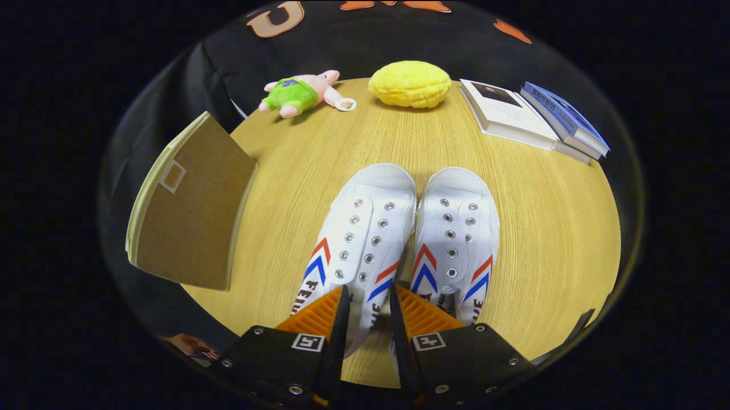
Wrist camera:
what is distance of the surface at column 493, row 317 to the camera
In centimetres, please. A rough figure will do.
14
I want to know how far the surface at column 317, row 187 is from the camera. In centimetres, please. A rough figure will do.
26
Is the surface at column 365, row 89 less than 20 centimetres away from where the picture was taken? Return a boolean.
false
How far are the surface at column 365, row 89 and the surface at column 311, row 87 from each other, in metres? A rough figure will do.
0.16
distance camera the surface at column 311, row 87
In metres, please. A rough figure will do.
0.27
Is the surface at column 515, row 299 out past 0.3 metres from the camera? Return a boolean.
false
